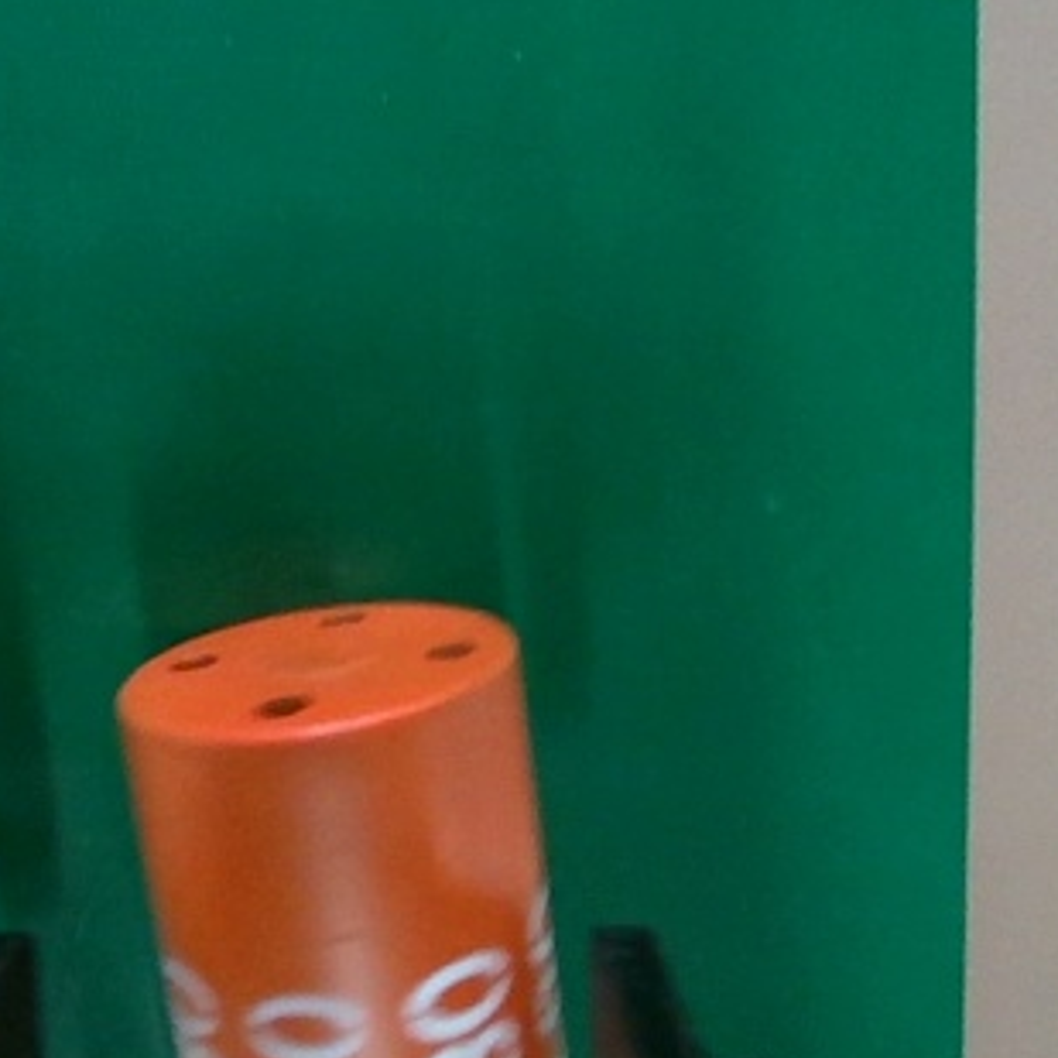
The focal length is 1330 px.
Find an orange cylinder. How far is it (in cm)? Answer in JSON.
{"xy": [333, 778], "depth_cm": 12.4}
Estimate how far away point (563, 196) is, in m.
0.168
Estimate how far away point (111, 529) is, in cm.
16.1
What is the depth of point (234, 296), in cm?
16.1
